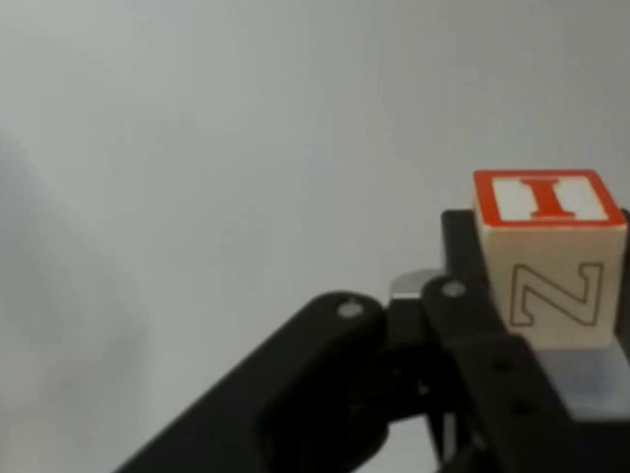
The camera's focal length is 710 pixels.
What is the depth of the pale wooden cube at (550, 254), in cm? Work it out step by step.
Actual size ≈ 4.1 cm
Endpoints: (550, 170), (550, 350)
Size in pixels = 350 − 170 = 180 px
Depth = focal length × actual size / size in pixels = 710 × 4.1 / 180 = 16.2 cm
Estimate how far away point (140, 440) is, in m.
0.264
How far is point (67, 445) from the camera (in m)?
0.265
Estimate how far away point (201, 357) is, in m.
0.243
